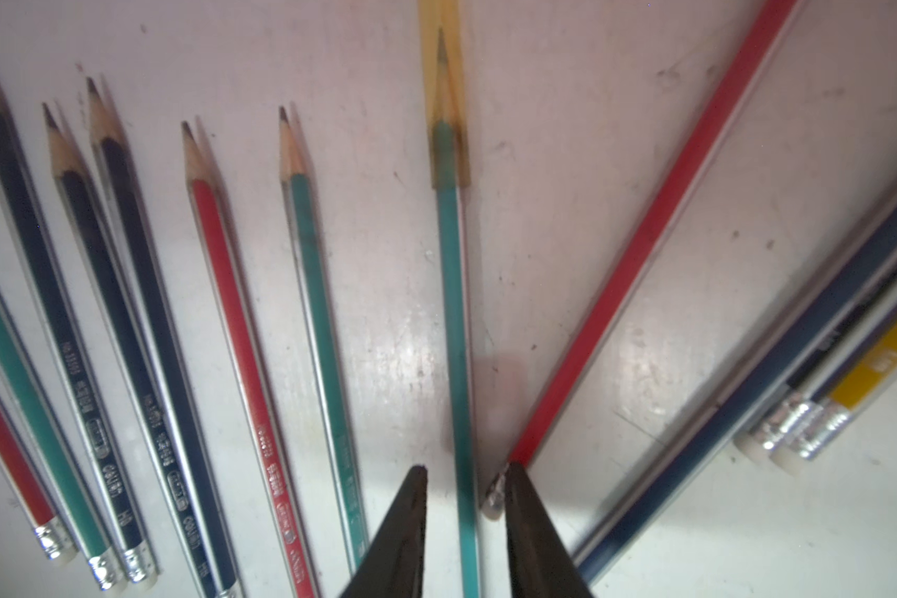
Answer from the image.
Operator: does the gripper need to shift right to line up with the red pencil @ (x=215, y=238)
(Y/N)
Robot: N.
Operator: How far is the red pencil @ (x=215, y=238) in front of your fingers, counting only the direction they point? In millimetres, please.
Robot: About 35mm.
